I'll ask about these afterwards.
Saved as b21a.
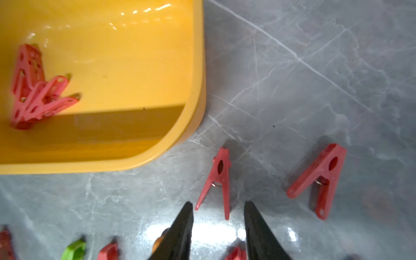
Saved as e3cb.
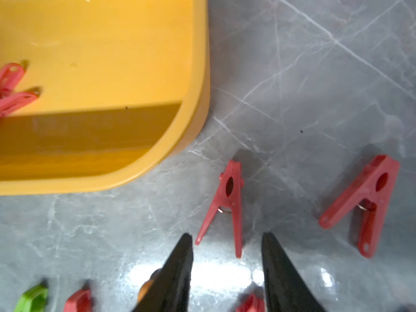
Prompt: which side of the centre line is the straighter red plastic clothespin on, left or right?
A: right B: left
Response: B

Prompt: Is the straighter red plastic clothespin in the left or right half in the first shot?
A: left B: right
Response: A

